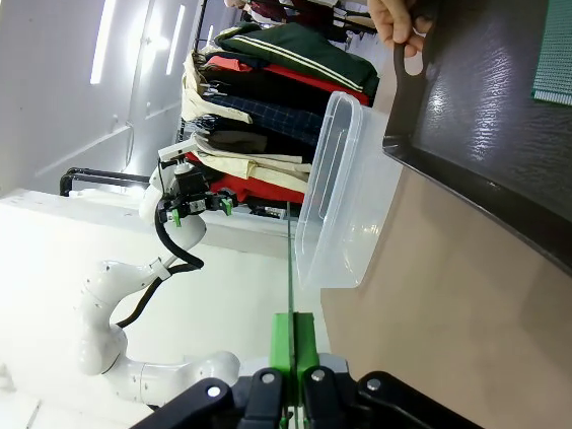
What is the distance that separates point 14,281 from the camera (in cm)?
186.9

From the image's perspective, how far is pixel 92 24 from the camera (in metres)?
2.408

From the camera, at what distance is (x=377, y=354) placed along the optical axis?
498mm

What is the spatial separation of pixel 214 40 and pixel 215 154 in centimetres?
56.3

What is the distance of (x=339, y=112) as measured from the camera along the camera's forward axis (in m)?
0.628

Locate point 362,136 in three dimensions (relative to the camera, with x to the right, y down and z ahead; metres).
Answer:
(0.105, -0.108, 0.490)

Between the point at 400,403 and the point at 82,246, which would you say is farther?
the point at 82,246

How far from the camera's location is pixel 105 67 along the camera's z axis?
9.525 ft

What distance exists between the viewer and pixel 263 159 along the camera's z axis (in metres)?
1.777

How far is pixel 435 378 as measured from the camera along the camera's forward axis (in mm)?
342

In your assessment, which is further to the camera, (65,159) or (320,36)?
(65,159)

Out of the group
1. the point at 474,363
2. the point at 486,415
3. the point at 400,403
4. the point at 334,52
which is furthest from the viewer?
the point at 334,52

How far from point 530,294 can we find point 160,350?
223.0 cm

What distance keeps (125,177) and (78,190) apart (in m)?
0.388

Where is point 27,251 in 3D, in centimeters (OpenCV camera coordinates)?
(-153.4, 19.6, 179.0)

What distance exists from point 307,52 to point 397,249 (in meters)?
1.234

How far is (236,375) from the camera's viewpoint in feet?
2.766

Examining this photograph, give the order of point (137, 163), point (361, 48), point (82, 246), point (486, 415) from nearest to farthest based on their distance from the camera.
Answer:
point (486, 415) < point (82, 246) < point (361, 48) < point (137, 163)

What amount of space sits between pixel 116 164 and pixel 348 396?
4.154m

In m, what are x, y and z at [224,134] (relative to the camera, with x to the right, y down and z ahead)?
(-0.297, -0.390, 1.736)

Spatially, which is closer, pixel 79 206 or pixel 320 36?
pixel 320 36

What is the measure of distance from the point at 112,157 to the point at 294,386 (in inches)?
156.95

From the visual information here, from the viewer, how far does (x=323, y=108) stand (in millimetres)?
1643
